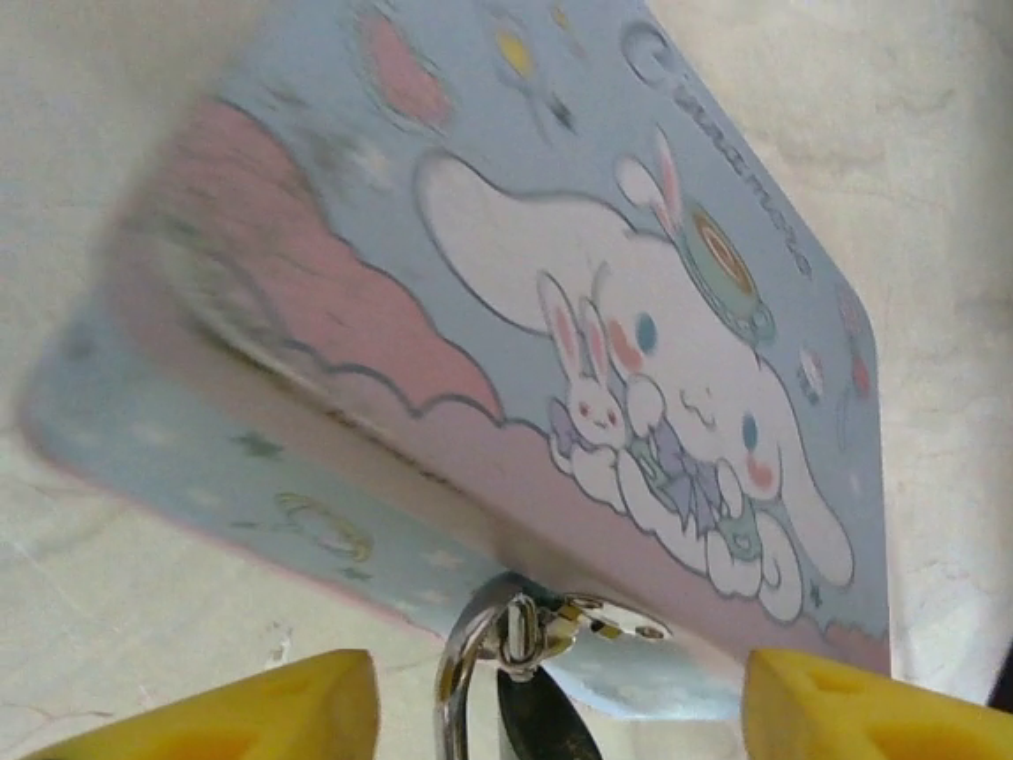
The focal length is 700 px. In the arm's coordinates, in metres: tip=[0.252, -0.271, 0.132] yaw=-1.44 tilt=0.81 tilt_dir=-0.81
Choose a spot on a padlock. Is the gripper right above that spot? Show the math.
Padlock: at (549, 750)
Where the gripper would land: (471, 647)
Offset right in the image ≈ 0.012 m
Offset up in the image ≈ -0.019 m
Image right, in the arm's axes = (cos(yaw), sin(yaw)) = (cos(-1.44), sin(-1.44)) = (0.130, -0.991)
Image up, in the arm's axes = (-sin(yaw), cos(yaw)) = (0.991, 0.130)
Move = offset right × image right + offset up × image up = 0.012 × (0.130, -0.991) + (-0.019) × (0.991, 0.130) = (-0.017, -0.014) m
Target = tip + move = (0.252, -0.271) + (-0.017, -0.014) = (0.235, -0.285) m
Length of the move = √((-0.017)² + (-0.014)²) = 0.022 m
Lined up (within 0.02 m)? 0.022 ≥ 0.02, so no
